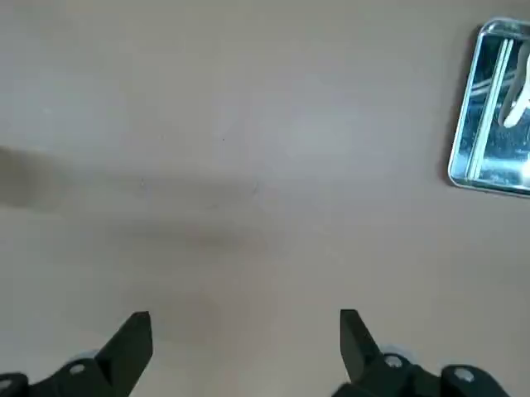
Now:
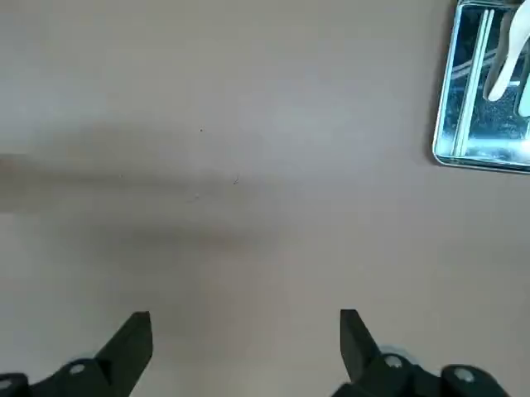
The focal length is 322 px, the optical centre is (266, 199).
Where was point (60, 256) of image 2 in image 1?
[73, 254]
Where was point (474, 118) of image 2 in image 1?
[488, 143]
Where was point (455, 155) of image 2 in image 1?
[468, 177]
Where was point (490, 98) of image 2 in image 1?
[505, 125]
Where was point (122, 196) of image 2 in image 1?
[140, 198]
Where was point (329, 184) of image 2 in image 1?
[344, 198]
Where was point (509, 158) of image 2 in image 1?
[521, 183]
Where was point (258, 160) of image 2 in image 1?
[277, 171]
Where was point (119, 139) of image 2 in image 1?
[141, 142]
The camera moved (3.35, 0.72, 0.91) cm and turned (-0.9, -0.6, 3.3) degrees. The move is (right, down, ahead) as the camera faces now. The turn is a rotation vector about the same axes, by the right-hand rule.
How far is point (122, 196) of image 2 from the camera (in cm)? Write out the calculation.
Match in image 1: (140, 198)
Lens distortion: small
With the camera's turn undone = (140, 198) rotated by (0.9, 0.6, -3.3) degrees = (144, 200)
Parallax in x = 144 − 122 = 22 px
Pixels from centre = 144 − 266 = -122 px
Depth = (focal length × move right − pixels from centre × move ahead) / parallax = (322 × 3.35 − (-122) × 0.91) / 22 = (1078.7 − (-111.02)) / 22 = 1189.72 / 22 = 54.1 cm
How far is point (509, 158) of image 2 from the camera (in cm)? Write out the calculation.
Match in image 1: (521, 183)
Lens distortion: small
With the camera's turn undone = (521, 183) rotated by (0.9, 0.6, -3.3) degrees = (525, 163)
Parallax in x = 525 − 509 = 16 px
Pixels from centre = 525 − 266 = 259 px
Depth = (focal length × move right − pixels from centre × move ahead) / parallax = (322 × 3.35 − 259 × 0.91) / 16 = (1078.7 − 235.69) / 16 = 843.01 / 16 = 52.7 cm
